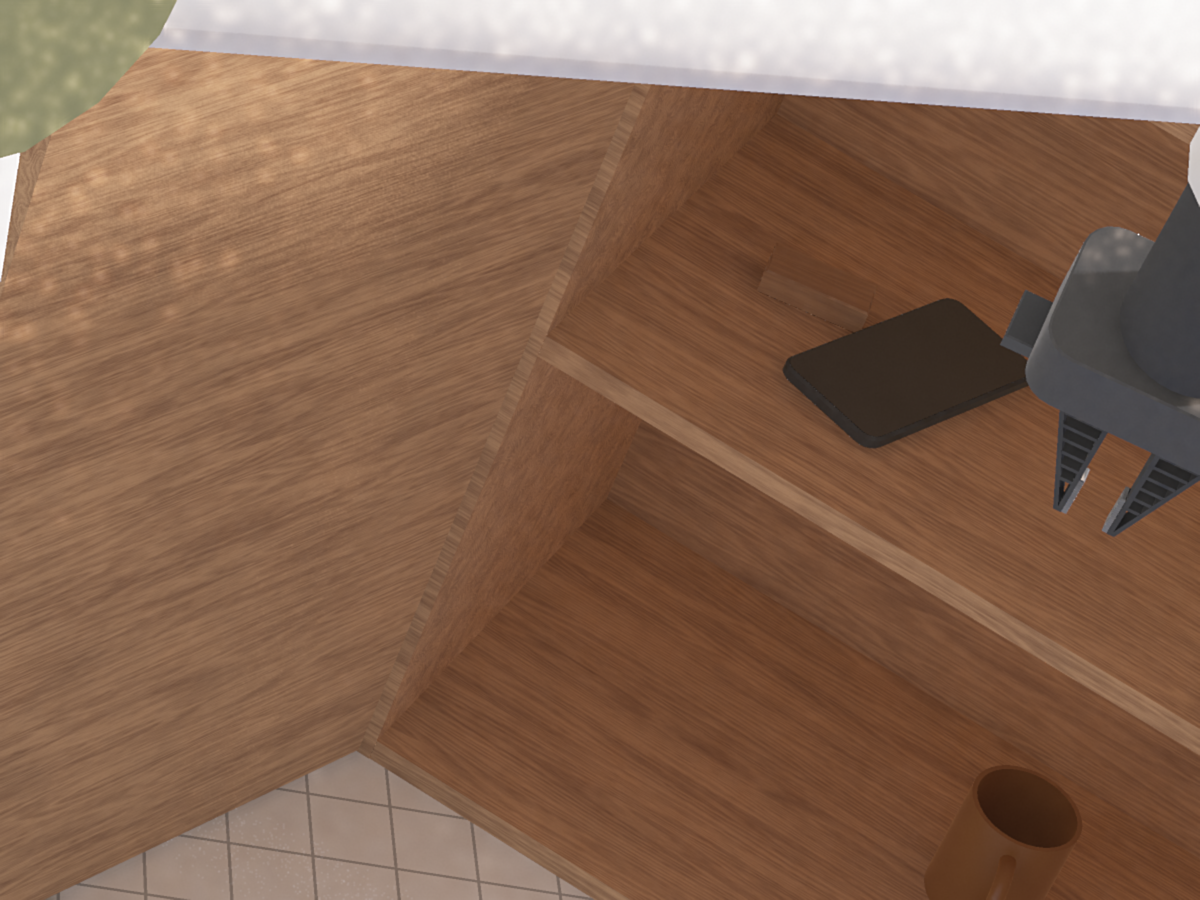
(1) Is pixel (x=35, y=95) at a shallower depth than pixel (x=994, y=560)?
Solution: yes
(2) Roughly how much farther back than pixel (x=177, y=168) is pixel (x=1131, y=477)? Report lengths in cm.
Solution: 44
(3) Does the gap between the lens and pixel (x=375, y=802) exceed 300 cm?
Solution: no
